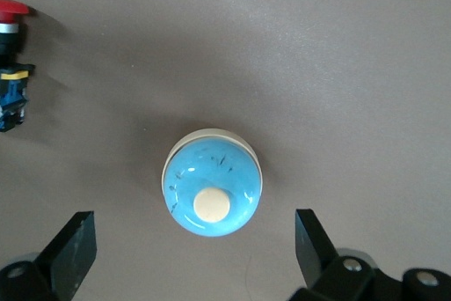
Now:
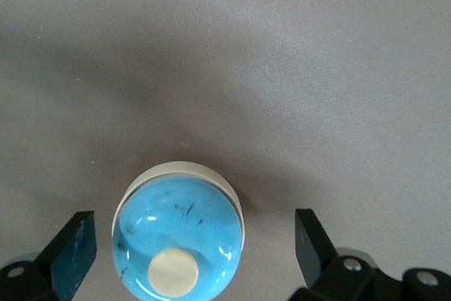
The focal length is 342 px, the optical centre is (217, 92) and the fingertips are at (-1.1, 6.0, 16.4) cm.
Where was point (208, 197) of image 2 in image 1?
[235, 153]
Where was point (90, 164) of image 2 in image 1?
[143, 131]
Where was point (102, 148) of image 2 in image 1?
[152, 118]
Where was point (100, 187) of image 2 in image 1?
[151, 148]
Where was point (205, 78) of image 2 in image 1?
[230, 63]
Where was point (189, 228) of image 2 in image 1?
[222, 174]
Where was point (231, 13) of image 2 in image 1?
[250, 12]
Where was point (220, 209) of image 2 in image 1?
[244, 162]
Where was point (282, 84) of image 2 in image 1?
[291, 68]
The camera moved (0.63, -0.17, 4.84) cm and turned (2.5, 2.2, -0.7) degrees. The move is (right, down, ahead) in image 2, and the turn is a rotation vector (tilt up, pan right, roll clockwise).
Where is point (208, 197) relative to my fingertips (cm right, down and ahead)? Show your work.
Match in image 1: (235, 153)
Lens distortion: small
With the camera's turn undone = (235, 153) rotated by (-2.5, -2.2, 0.7) degrees = (221, 169)
Disparity in y = 169 - 197 = -28 px
Pixels from centre = 169 - 92 = 77 px
Depth = (focal length * move down - pixels from centre * move ahead) / disparity = (342 * (-0.17) - 77 * 4.84) / (-28) = (-58.14 - 372.68) / (-28) = -430.82 / (-28) = 15.4 cm
Right of the camera = (x - centre x) * depth / focal length = (208 - 217) * 15.4 / 342 = -0.4 cm
Down from the camera = (y - centre y) * depth / focal length = (197 - 92) * 15.4 / 342 = 4.7 cm
From the fingertips = (right, down, depth) - fingertips = (-0.4, 4.7, 15.4) - (-1.1, 6.0, 16.4) = (0.7, -1.3, -1.0) cm
If I closed now, would that point be between the fingertips? maybe
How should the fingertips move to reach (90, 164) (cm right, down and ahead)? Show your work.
Match in image 1: (143, 131)
Lens distortion: small
With the camera's turn undone = (143, 131) rotated by (-2.5, -2.2, 0.7) degrees = (128, 146)
Disparity in x = 128 - 90 = 38 px
Pixels from centre = 128 - 217 = -89 px
Depth = (focal length * move right - pixels from centre * move ahead) / disparity = (342 * 0.63 - (-89) * 4.84) / 38 = (215.46 - (-430.76)) / 38 = 646.22 / 38 = 17.0 cm
Right of the camera = (x - centre x) * depth / focal length = (90 - 217) * 17.0 / 342 = -6.3 cm
Down from the camera = (y - centre y) * depth / focal length = (164 - 92) * 17.0 / 342 = 3.6 cm
From the fingertips = (right, down, depth) - fingertips = (-6.3, 3.6, 17.0) - (-1.1, 6.0, 16.4) = (-5.2, -2.4, 0.6) cm
If I closed now, would that point be between the fingertips? no
